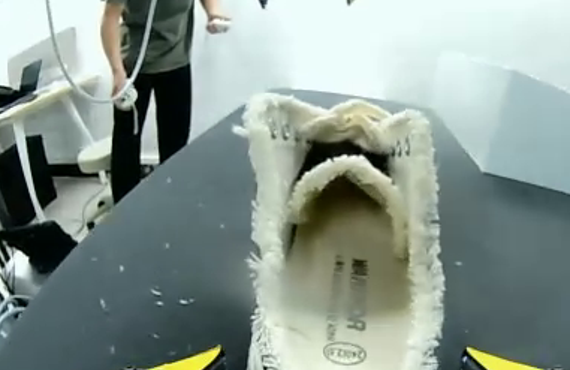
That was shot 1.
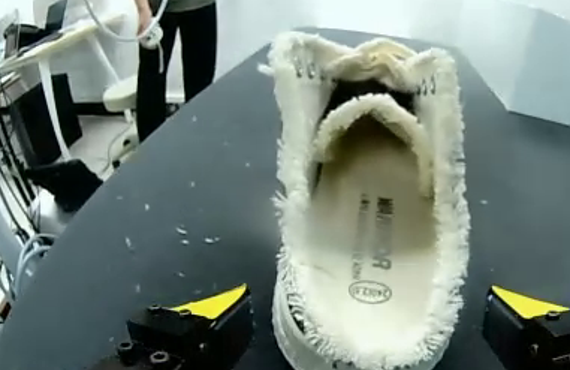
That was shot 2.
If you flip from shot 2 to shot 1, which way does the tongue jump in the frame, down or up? down
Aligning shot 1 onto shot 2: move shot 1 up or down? up
